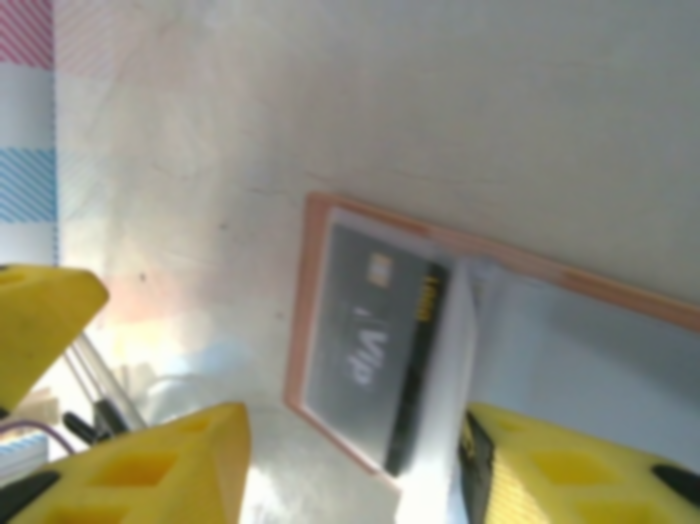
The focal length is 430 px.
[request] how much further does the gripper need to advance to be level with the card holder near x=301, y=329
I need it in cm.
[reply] around 9.8 cm
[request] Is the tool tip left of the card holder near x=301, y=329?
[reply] nope
